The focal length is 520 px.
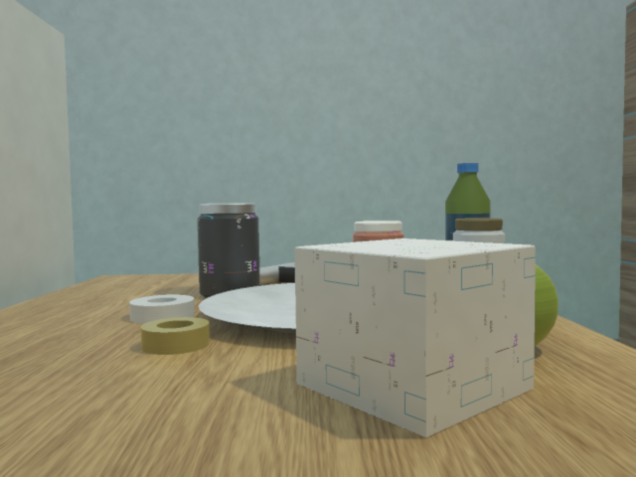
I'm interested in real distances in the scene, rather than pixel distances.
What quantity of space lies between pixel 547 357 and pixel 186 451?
0.948ft

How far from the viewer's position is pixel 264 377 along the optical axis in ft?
1.226

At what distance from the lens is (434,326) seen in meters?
0.273

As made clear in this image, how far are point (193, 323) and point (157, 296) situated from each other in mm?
156

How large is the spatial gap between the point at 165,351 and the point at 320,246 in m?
0.178

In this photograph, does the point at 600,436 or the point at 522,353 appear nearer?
the point at 600,436

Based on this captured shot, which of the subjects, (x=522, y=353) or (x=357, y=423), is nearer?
(x=357, y=423)

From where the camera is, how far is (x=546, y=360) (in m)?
0.404

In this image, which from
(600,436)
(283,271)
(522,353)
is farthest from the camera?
(283,271)

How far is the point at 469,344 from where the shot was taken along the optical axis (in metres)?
0.293

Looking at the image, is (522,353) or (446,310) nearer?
(446,310)

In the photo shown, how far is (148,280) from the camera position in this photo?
87.7cm

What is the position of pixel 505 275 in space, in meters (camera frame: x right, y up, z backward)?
(0.112, -0.022, -0.314)

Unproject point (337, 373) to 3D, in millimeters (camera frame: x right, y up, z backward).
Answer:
(12, -83, -324)

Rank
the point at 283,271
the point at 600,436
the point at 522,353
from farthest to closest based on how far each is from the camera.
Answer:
the point at 283,271 > the point at 522,353 > the point at 600,436

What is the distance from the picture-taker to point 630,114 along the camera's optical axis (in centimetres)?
94.8

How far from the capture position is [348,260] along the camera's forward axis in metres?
0.311

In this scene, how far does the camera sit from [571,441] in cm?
26.6

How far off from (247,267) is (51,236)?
40.8 centimetres

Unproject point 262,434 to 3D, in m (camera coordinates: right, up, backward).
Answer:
(-0.029, -0.105, -0.280)

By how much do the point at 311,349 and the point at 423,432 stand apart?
0.315 feet

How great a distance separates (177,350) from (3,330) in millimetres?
223

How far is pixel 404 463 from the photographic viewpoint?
0.246 meters
